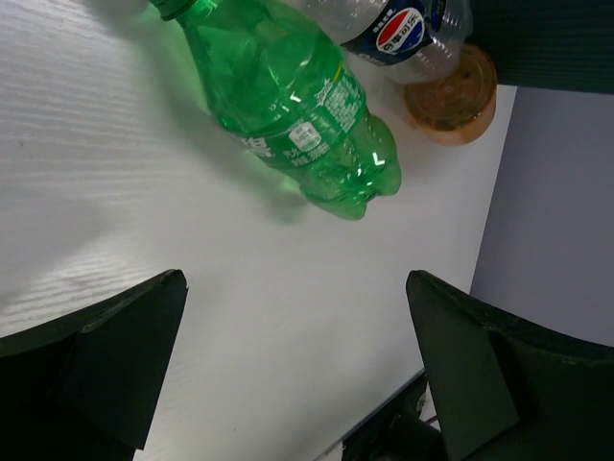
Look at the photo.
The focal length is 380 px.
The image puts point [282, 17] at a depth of 14.7cm.
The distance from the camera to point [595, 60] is 24.3cm.
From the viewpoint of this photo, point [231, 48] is 14.1cm away.
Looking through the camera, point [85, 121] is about 14.4cm away.
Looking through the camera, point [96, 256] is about 16.0cm away.
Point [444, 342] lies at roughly 11.1cm from the camera.
